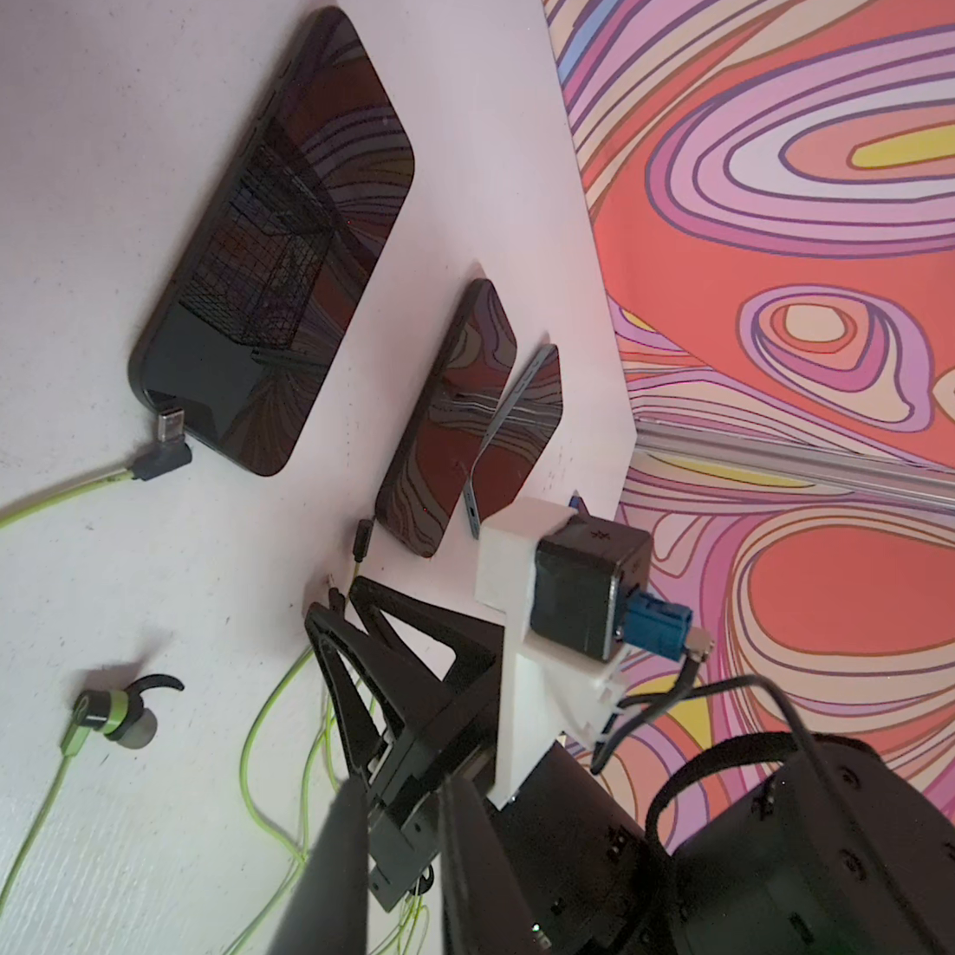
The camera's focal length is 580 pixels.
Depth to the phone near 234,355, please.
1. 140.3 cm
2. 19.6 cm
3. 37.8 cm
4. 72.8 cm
2
